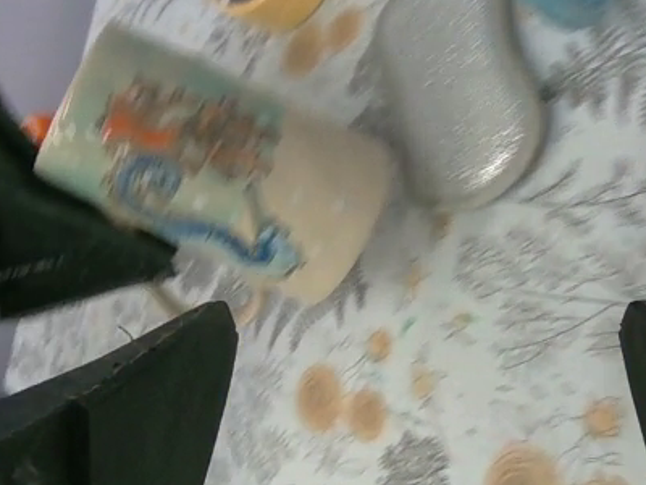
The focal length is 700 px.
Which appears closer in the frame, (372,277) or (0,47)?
(372,277)

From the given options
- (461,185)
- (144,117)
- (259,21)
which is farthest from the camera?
(259,21)

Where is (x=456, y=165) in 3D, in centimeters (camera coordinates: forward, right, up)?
(35.6, 7.0, 4.0)

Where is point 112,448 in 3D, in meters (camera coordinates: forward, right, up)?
(0.100, -0.028, -0.028)

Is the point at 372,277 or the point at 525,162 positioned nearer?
the point at 525,162

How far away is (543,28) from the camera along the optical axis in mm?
348

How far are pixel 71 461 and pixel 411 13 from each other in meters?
0.36

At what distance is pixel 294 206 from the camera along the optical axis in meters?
0.30

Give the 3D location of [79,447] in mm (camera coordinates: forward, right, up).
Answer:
(92, -29, -25)

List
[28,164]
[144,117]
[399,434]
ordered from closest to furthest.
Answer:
1. [144,117]
2. [28,164]
3. [399,434]

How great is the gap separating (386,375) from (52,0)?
2.023 ft

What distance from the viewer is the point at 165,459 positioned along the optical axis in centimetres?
11.8

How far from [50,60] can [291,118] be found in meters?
0.58

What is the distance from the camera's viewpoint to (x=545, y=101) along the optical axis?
0.34m

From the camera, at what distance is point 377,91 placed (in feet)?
1.42

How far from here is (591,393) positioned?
296mm

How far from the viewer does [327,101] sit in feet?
1.54

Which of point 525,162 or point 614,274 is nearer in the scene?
point 614,274

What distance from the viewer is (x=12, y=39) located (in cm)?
77.9

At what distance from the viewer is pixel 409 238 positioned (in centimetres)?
39.3

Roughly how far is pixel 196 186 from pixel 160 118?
3.0 cm

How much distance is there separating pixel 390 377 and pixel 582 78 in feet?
0.62

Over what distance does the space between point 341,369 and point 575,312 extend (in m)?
0.15
